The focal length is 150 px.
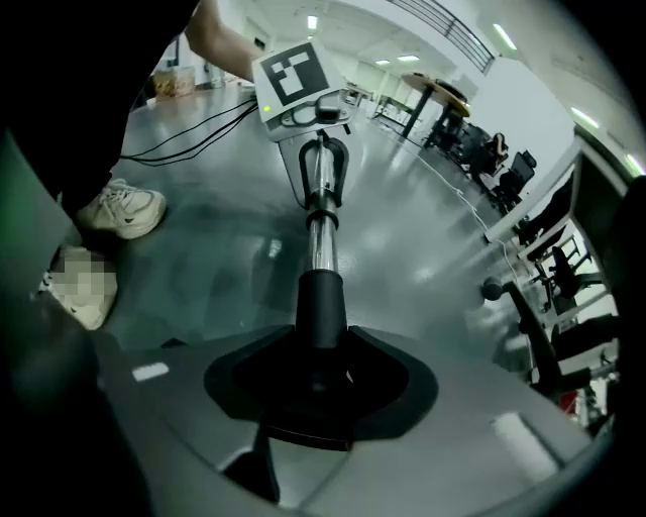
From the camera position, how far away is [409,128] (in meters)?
1.414

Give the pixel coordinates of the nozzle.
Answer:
[321, 304]
